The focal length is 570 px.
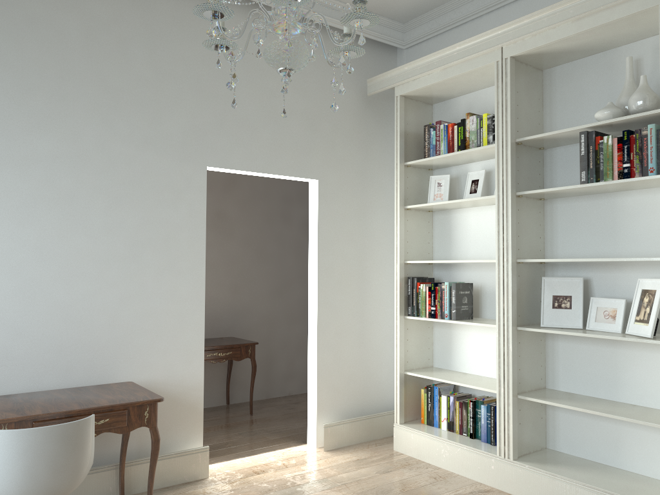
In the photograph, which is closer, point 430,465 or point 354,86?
point 430,465

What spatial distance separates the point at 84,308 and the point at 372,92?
262cm

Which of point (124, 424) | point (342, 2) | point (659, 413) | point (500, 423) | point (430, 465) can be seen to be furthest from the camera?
point (342, 2)

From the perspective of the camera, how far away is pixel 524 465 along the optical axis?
332 cm

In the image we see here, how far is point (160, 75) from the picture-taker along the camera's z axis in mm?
3614

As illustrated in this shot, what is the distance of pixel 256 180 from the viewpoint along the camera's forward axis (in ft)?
19.2

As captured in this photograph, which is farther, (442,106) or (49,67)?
(442,106)

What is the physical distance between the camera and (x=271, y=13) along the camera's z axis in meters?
1.89

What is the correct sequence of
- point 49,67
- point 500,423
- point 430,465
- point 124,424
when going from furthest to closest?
point 430,465 > point 500,423 > point 49,67 > point 124,424

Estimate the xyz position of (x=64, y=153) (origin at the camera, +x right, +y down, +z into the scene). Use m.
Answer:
(-1.52, -0.54, 3.26)

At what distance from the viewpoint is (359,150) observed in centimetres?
457

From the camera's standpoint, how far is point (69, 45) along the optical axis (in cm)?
330

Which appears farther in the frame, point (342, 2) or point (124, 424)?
point (342, 2)

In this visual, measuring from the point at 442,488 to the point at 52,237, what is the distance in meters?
2.72

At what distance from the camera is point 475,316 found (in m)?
4.11

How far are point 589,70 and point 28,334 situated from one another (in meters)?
3.60

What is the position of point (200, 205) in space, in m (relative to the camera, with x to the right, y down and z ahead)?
(-0.85, -0.27, 3.75)

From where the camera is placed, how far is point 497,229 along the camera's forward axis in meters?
3.52

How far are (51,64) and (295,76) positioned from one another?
1.67 metres

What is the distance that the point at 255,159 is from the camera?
13.1 feet

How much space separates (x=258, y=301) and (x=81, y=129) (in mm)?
2884

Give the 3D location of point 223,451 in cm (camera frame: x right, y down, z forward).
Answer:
(-77, 148, 415)

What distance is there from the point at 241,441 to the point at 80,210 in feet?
7.09
